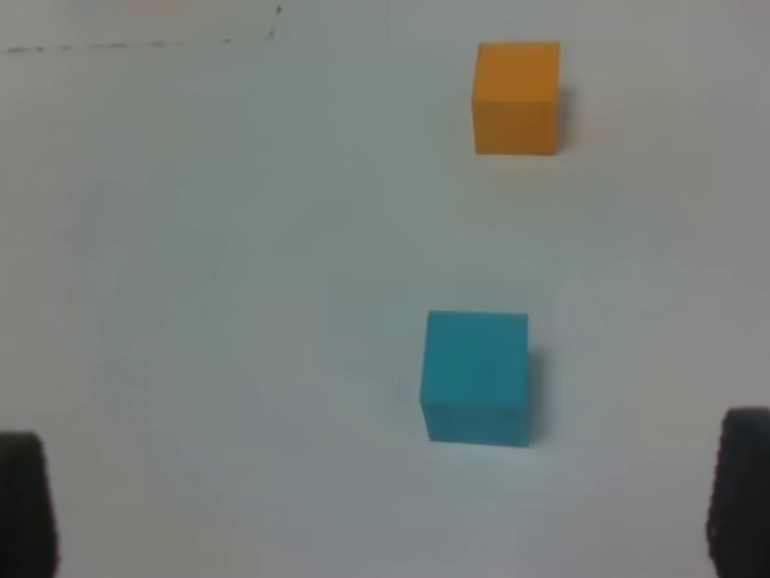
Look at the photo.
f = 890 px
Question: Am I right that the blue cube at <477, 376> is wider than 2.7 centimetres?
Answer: Yes.

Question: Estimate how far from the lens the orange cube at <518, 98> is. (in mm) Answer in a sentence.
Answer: The camera sees the orange cube at <518, 98> at a depth of 433 millimetres.

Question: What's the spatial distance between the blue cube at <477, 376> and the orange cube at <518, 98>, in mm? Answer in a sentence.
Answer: The Euclidean distance from the blue cube at <477, 376> to the orange cube at <518, 98> measures 149 millimetres.

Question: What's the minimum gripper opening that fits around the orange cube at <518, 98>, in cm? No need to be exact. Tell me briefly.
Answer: The orange cube at <518, 98> measures 4 centimetres across.

